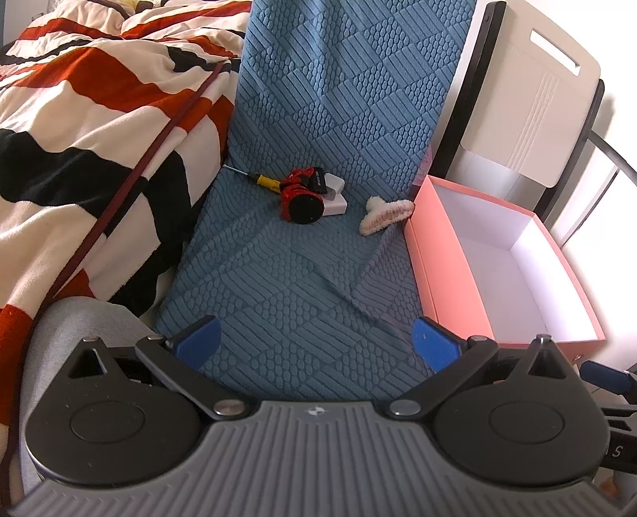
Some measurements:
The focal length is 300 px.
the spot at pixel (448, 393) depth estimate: 6.5 centimetres
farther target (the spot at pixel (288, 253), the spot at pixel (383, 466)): The spot at pixel (288, 253)
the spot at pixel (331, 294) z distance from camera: 45.4 centimetres
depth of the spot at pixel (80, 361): 7.1 centimetres
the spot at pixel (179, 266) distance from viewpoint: 43.0 centimetres
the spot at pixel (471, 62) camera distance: 39.6 centimetres
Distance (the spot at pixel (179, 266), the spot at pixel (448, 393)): 44.0 centimetres
